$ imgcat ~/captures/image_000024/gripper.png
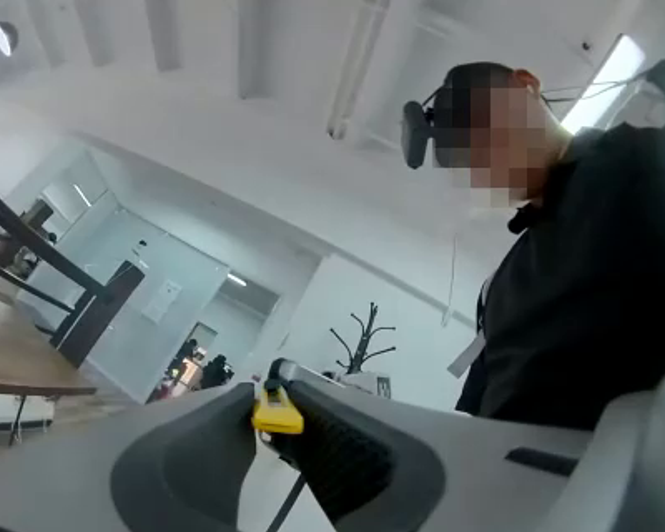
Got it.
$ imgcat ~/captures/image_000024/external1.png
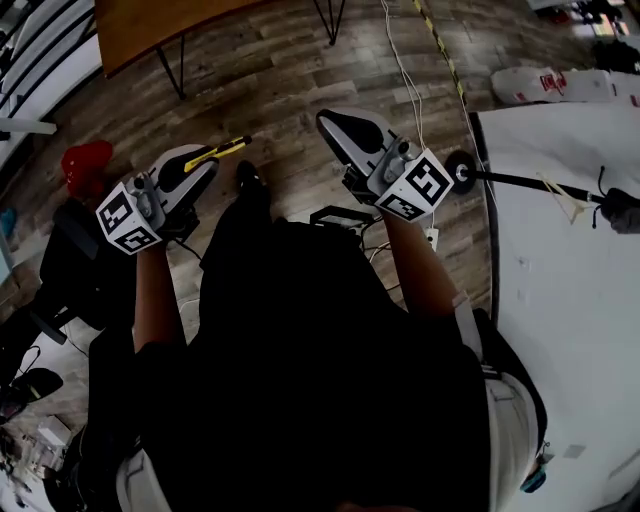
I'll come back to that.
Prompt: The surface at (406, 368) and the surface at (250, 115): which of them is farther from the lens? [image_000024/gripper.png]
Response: surface at (250, 115)

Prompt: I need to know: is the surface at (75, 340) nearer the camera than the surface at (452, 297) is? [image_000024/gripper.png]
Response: yes

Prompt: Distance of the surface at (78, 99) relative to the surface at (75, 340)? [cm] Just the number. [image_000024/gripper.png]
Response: 350

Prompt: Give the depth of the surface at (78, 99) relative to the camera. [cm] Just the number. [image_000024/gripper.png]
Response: 195

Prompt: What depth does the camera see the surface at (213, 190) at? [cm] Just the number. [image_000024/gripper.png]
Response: 189

